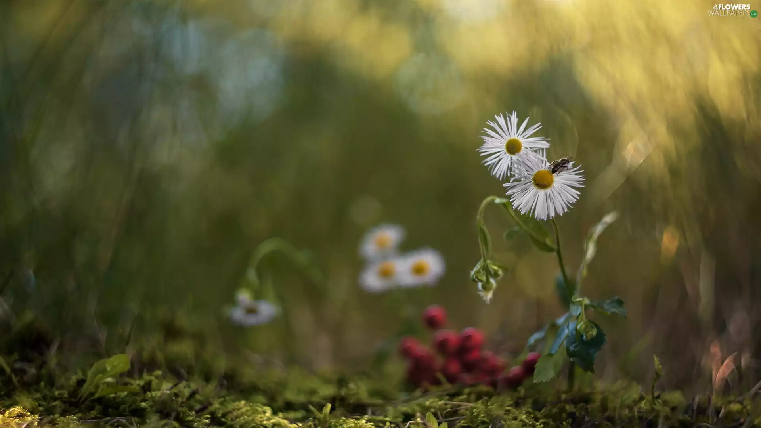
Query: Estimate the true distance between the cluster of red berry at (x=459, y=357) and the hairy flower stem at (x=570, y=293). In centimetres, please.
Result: About 4.8 cm.
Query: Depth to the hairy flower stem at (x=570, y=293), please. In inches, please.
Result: I'd say 5.4 in.
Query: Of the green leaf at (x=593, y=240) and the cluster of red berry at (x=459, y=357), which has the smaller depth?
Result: The green leaf.
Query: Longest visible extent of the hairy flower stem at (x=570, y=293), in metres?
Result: It's about 0.042 m long.
